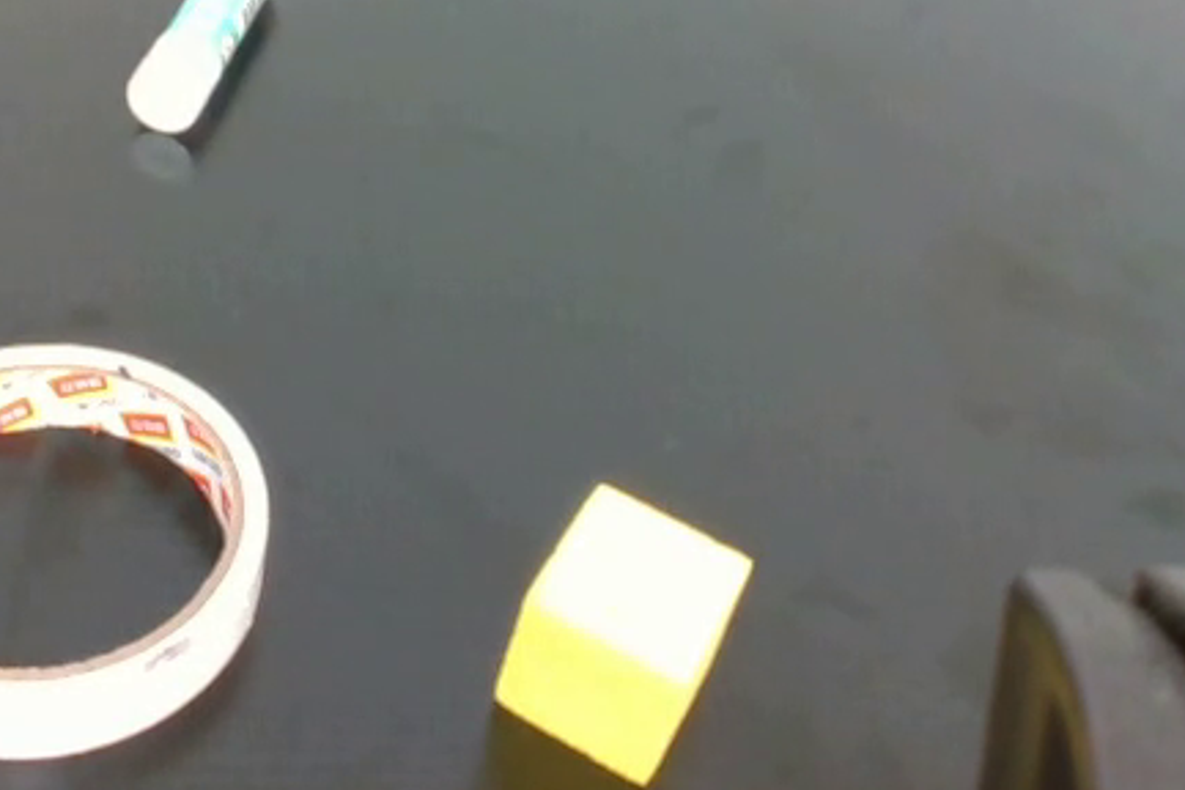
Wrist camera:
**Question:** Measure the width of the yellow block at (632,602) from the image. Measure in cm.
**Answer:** It's about 3.7 cm across.

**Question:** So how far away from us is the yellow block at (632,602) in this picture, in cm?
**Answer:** The camera is 33.7 cm from the yellow block at (632,602).

